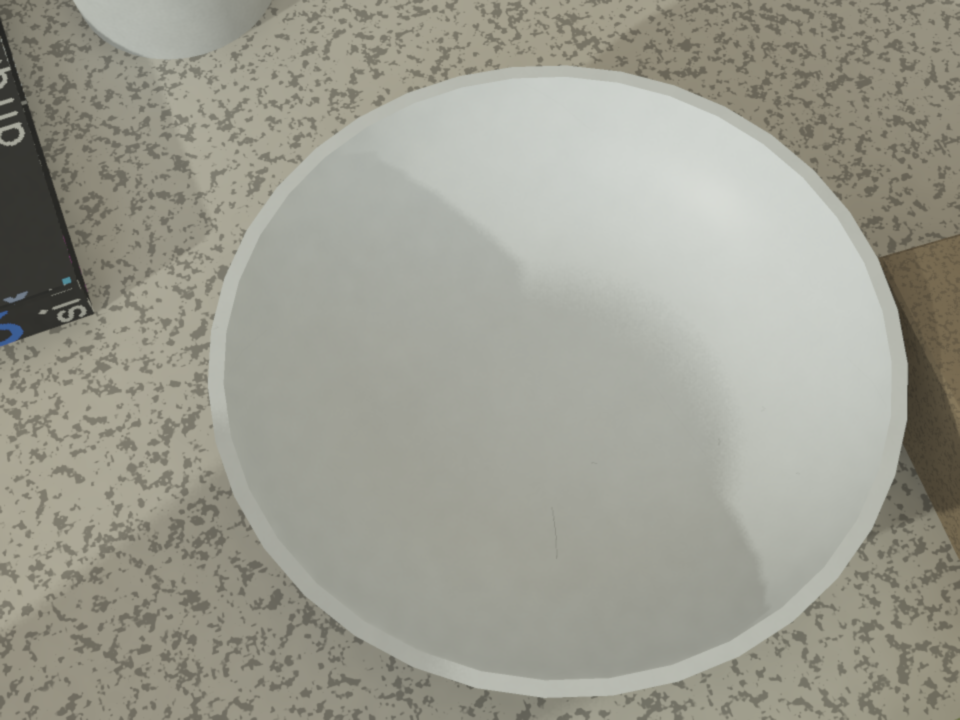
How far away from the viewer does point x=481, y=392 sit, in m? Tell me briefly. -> The camera sees point x=481, y=392 at a depth of 0.294 m.
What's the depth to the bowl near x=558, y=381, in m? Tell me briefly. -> From where the picture was taken, the bowl near x=558, y=381 is about 0.295 m away.
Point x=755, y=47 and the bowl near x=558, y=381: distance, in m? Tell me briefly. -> The vector from point x=755, y=47 to the bowl near x=558, y=381 has a length of 0.106 m.
